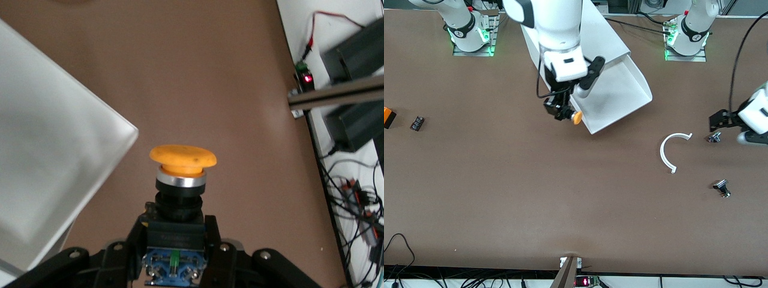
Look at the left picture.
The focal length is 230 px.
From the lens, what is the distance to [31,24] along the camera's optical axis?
0.437 meters

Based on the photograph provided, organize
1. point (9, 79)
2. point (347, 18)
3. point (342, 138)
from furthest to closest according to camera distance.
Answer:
point (347, 18) > point (342, 138) > point (9, 79)

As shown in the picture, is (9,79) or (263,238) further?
(263,238)

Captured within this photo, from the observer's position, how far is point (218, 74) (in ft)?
1.805

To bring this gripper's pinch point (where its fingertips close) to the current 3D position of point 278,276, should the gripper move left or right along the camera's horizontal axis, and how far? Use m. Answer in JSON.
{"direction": "right", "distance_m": 0.046}

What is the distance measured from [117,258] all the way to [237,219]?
1.699 feet

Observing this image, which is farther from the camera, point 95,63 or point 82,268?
point 95,63

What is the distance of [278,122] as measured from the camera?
0.607 meters

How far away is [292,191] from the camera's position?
62.9cm

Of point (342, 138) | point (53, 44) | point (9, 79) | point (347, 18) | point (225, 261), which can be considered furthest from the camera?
point (347, 18)

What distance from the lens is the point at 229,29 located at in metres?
0.552

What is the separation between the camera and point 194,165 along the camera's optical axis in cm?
13.4

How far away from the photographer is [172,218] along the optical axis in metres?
0.135

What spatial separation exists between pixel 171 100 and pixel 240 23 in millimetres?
258

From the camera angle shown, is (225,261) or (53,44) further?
(53,44)

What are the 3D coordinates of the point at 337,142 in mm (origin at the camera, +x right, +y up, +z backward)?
(381, 6, -609)

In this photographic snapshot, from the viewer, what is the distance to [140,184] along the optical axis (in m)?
0.511

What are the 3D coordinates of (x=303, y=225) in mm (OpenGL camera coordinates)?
(308, -227, -647)

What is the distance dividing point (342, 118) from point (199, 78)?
1.194 feet

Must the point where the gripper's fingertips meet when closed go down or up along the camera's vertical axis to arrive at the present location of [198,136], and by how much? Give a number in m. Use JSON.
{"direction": "up", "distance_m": 0.079}

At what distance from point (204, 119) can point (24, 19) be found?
1.317 ft

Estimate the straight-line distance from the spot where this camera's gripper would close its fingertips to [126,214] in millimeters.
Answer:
381

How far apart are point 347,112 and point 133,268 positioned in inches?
24.51

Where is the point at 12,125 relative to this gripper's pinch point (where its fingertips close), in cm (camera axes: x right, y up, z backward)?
(-20.8, 8.4, -11.5)

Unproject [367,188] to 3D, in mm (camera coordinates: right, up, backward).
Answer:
(506, -126, -669)

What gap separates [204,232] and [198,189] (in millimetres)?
25

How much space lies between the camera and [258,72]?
582 millimetres
